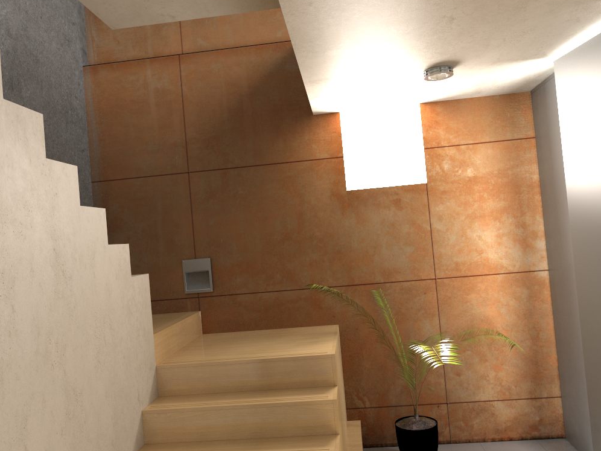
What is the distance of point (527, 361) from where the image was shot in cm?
390

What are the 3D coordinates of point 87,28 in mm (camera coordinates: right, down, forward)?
(-1741, -1610, 4362)

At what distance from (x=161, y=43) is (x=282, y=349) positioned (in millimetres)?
2652

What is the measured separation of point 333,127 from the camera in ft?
13.3

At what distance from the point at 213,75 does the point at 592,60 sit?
2603 mm

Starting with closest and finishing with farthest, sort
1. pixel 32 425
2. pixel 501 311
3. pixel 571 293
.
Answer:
1. pixel 32 425
2. pixel 571 293
3. pixel 501 311

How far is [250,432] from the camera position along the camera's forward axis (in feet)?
9.26

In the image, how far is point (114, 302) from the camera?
2.67m

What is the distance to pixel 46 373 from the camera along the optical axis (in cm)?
204

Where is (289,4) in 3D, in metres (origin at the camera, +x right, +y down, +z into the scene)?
(-0.04, -0.88, 2.13)

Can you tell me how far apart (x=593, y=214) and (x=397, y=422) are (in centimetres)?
189

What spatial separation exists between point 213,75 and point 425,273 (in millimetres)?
2216

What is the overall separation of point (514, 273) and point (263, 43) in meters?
2.60

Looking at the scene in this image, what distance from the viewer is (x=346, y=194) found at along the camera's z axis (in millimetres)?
4045

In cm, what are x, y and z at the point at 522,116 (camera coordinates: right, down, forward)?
(163, -80, 394)

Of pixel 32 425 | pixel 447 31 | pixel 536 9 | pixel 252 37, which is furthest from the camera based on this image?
pixel 252 37

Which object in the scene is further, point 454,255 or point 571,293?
point 454,255

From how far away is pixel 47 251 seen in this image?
212 cm

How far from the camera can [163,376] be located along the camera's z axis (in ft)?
10.3

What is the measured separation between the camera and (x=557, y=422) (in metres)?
3.88

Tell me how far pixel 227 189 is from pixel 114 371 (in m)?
1.85

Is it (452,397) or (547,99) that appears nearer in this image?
(547,99)
